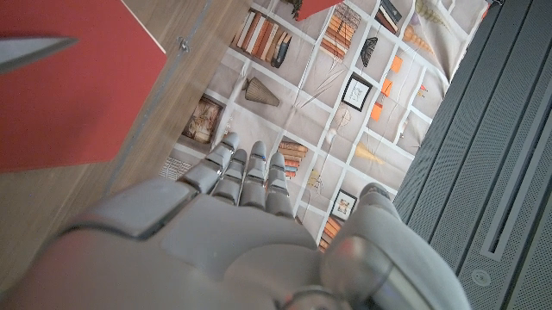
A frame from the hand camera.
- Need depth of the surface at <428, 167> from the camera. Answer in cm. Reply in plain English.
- About 152.4 cm.
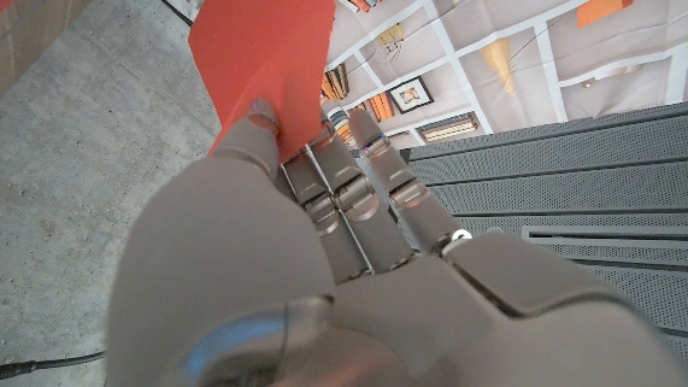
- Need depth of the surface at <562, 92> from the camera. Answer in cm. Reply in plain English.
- About 64.7 cm.
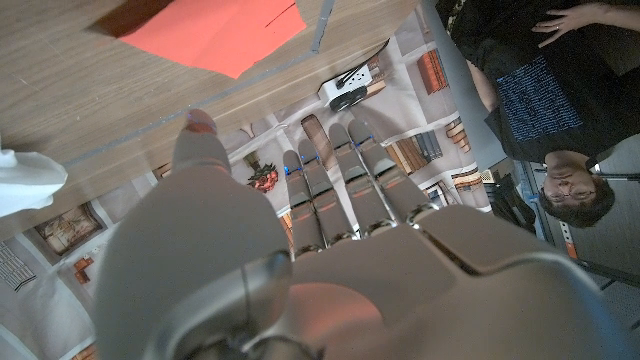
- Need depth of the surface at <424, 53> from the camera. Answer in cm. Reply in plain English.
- About 62.2 cm.
